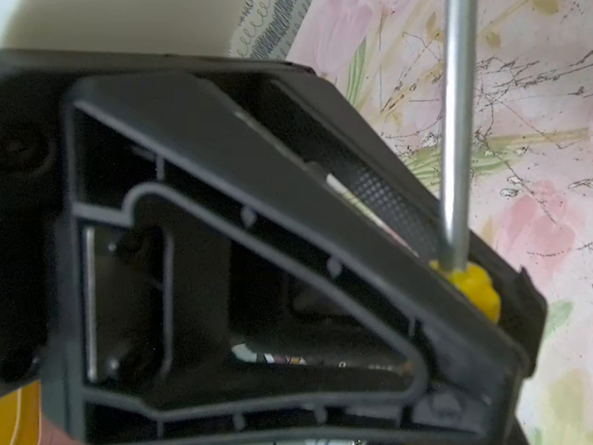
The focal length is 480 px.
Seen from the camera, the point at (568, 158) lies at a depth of 28.3 cm.
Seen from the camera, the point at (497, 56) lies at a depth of 34.6 cm.
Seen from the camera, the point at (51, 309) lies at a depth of 11.0 cm.
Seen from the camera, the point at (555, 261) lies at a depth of 28.2 cm.
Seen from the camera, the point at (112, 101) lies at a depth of 8.7 cm.
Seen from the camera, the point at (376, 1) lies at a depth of 49.4 cm.
